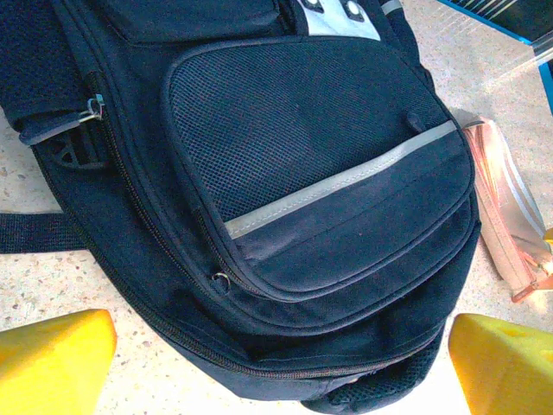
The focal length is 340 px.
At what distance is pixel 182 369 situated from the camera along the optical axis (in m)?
0.226

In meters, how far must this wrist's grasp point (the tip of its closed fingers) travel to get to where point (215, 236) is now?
0.081

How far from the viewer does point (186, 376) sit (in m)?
0.226

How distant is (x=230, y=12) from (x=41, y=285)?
0.679 ft

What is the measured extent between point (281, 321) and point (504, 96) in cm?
56.5

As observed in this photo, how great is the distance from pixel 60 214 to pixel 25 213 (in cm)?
1.9

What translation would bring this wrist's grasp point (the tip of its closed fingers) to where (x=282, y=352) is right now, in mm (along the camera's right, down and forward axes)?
(2, 49, 100)

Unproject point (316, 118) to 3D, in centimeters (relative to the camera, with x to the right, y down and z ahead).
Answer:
(2.6, -5.6, 21.6)

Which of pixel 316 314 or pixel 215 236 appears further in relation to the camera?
pixel 316 314

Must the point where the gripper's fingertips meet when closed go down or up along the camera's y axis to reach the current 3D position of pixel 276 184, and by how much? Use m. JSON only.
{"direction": "up", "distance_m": 0.047}

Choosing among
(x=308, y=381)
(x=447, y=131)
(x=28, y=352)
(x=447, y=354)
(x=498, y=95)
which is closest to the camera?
(x=28, y=352)

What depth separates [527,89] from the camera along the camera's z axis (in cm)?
59.1

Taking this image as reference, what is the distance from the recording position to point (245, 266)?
0.551 ft

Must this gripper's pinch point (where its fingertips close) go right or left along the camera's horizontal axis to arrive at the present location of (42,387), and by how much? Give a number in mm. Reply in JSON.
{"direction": "left", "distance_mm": 49}

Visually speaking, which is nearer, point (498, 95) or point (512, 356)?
point (512, 356)

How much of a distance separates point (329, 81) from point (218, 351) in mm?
185

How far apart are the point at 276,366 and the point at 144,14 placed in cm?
21.1

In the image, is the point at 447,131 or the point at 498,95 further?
the point at 498,95

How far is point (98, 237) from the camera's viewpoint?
17.8cm

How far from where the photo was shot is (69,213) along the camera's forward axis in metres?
0.181

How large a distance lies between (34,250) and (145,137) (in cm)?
10.3

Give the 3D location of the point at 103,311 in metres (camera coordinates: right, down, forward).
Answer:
(-0.047, 0.028, 0.091)

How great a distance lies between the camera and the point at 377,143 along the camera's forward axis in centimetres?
23.4

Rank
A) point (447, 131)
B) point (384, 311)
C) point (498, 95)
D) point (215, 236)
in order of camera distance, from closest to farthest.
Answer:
point (215, 236)
point (384, 311)
point (447, 131)
point (498, 95)

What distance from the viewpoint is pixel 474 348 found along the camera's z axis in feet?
0.269

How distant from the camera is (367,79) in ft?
0.829

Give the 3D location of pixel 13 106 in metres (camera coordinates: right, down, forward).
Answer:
(-0.136, -0.052, 0.172)
